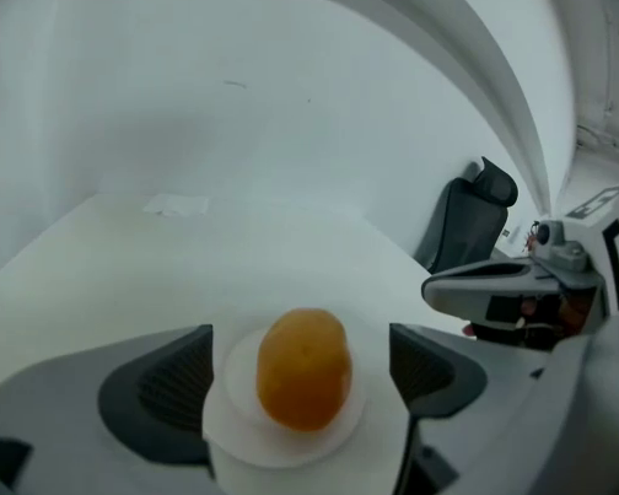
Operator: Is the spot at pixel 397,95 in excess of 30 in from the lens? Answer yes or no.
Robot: No
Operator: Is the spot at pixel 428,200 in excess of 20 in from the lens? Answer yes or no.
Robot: Yes
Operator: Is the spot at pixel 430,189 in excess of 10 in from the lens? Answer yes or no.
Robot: Yes
